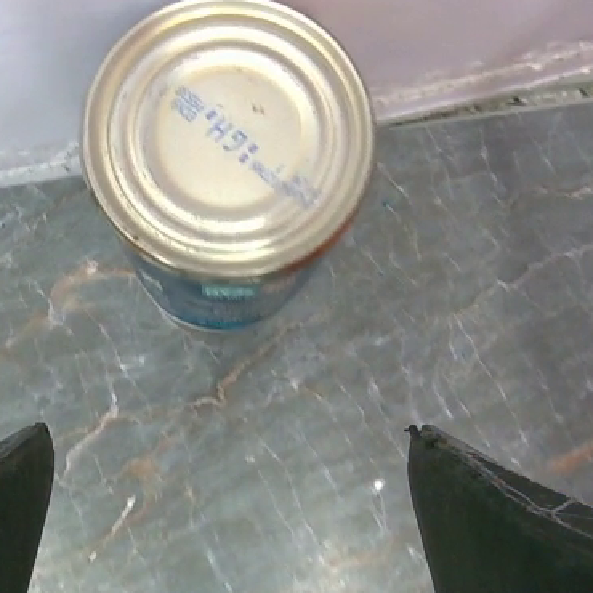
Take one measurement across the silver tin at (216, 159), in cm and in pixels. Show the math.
Actual size ≈ 8.2 cm
Opposite edges: (109, 221), (360, 78)
Size in pixels = sqrt((360 - 109)^2 + (221 - 78)^2) = 289 px
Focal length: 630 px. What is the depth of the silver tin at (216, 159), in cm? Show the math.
Distance = focal length * actual size / size in pixels = 630 * 8.2 / 289 = 17.9 cm
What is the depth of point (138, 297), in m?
0.283
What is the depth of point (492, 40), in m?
0.257
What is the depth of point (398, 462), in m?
0.281
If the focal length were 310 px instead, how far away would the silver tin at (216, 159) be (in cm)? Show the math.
Distance = focal length * actual size / size in pixels = 310 * 8.2 / 289 = 8.8 cm
